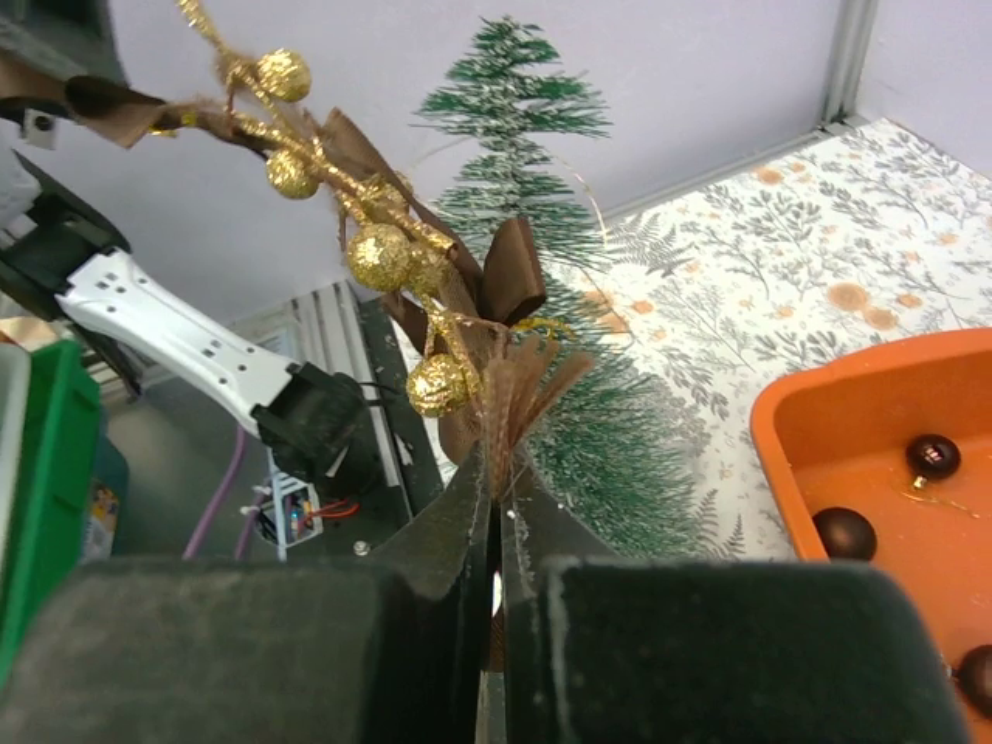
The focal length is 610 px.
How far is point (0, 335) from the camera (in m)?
0.69
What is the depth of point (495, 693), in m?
0.09
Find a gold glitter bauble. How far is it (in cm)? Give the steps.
Pixel: (436, 383)
Edges: (410, 399), (463, 373)
Apparent span = √((463 - 410)² + (399 - 373)²) = 59 px
True span ≈ 1.3 cm
Depth = focal length · true span / apparent span = 610 · 1.3 / 59 = 13.4 cm
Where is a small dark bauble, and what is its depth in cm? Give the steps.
Pixel: (932, 453)
Edges: (933, 434), (933, 479)
Apparent span = 479 - 434 = 45 px
True span ≈ 3.6 cm
Depth = focal length · true span / apparent span = 610 · 3.6 / 45 = 48.8 cm
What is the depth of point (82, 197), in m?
0.64
